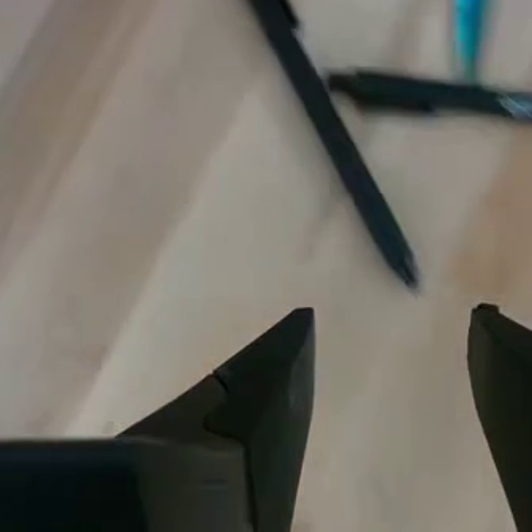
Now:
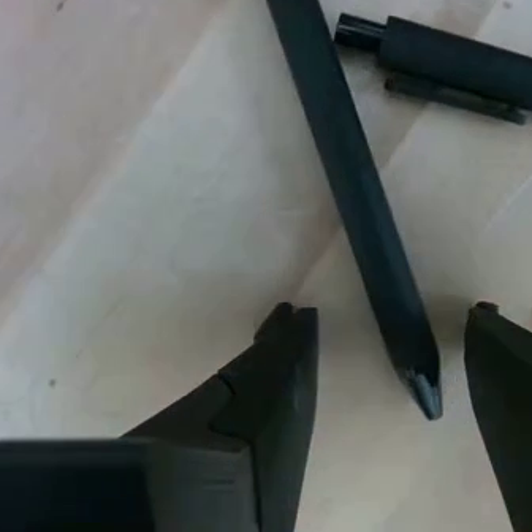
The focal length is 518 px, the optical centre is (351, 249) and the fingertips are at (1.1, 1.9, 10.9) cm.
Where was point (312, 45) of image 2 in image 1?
[315, 89]
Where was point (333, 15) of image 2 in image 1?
[323, 72]
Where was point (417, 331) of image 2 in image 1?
[393, 229]
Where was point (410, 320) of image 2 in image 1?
[389, 221]
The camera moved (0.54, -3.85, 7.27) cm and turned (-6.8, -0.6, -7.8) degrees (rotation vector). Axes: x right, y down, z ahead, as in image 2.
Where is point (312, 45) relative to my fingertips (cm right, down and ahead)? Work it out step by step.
Same point in image 1: (315, 89)
Lens distortion: small
Corrected for the turn = (315, 89) rotated by (6.8, 0.6, 7.8) degrees = (346, 16)
Shift in x = 346 - 312 = 34 px
Pixels from centre = 346 - 351 = -5 px
Depth = (focal length * move right - pixels from centre * move ahead) / shift = (518 * 0.54 - (-5) * 7.27) / 34 = (279.72 - (-36.35)) / 34 = 316.07 / 34 = 9.3 cm
Right of the camera = (x - centre x) * depth / focal length = (312 - 351) * 9.3 / 518 = -0.7 cm
Down from the camera = (y - centre y) * depth / focal length = (45 - 249) * 9.3 / 518 = -3.7 cm
From the fingertips = (right, down, depth) - fingertips = (-0.7, -3.7, 9.3) - (1.1, 1.9, 10.9) = (-1.8, -5.6, -1.6) cm
Is that point where the fingertips would close? no
